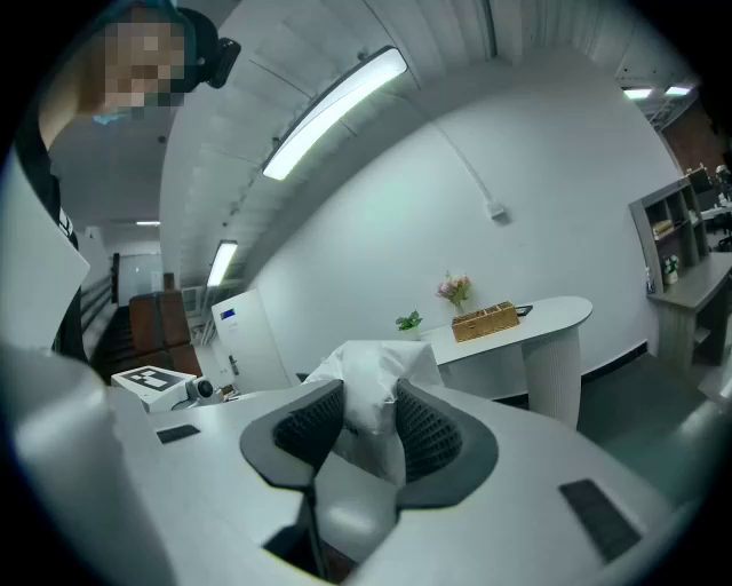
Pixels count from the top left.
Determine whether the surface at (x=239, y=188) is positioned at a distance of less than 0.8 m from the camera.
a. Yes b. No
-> b.
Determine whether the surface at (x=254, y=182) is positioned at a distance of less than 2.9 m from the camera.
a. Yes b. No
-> a.
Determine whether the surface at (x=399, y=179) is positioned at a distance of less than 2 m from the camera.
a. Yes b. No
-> a.
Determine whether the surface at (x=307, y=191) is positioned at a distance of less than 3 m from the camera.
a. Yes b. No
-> a.
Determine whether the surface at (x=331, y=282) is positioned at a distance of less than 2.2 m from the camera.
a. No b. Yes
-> b.
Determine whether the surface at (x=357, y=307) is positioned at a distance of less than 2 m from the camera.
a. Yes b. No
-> a.
